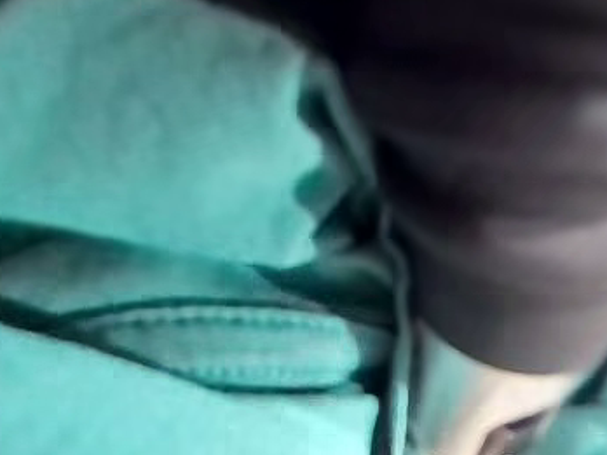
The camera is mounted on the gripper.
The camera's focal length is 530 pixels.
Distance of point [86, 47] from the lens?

6.3cm.

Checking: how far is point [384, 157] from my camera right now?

6.4cm.

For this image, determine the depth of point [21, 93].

6.4cm.

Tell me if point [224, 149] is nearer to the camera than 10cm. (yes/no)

Yes.

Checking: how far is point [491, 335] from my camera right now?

6.7cm.

